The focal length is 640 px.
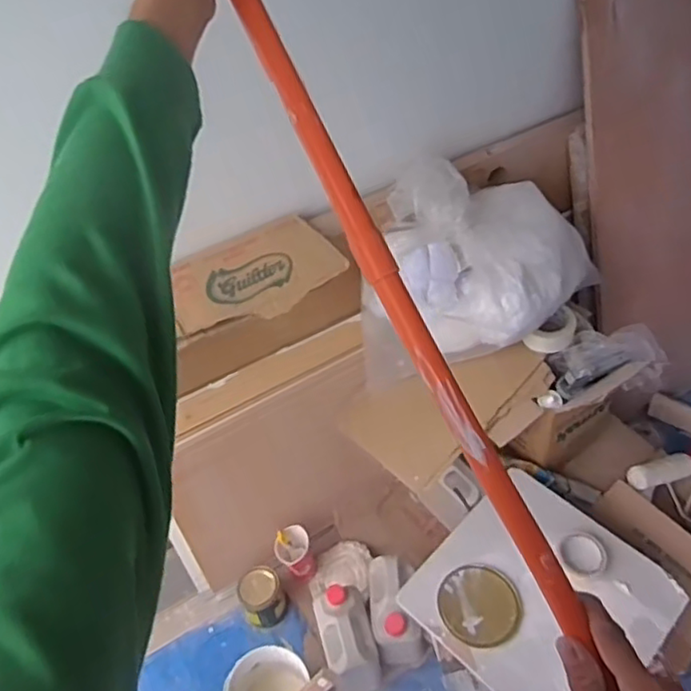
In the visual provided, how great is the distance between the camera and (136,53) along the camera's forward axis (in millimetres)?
358

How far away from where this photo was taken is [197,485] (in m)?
1.509

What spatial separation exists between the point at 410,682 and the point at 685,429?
1114 mm

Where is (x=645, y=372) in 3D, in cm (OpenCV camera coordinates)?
(68.6, 6.1, 145.8)

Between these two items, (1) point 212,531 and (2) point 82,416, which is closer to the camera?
(2) point 82,416

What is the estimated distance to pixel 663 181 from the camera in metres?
1.783

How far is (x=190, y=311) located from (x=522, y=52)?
91.6cm

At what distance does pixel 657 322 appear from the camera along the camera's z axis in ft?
6.495

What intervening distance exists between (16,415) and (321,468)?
1440mm

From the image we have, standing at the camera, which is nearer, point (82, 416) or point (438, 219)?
point (82, 416)

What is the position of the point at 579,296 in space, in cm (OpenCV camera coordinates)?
(64.8, -13.6, 176.8)

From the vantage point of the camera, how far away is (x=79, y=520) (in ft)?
0.819

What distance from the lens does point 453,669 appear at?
1.209 meters

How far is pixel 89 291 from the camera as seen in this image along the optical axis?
308mm

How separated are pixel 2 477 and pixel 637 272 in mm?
1926

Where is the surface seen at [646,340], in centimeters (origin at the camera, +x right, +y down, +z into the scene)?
(66.5, -1.1, 141.0)

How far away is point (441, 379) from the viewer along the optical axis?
0.436 m

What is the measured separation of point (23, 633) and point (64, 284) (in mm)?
159

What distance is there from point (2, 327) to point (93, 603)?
0.136 m

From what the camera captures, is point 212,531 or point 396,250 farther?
point 212,531

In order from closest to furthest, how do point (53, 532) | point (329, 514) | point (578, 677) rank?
point (53, 532)
point (578, 677)
point (329, 514)

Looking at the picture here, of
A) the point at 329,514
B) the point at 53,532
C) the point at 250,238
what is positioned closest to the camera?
the point at 53,532

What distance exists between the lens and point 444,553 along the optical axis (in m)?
1.344
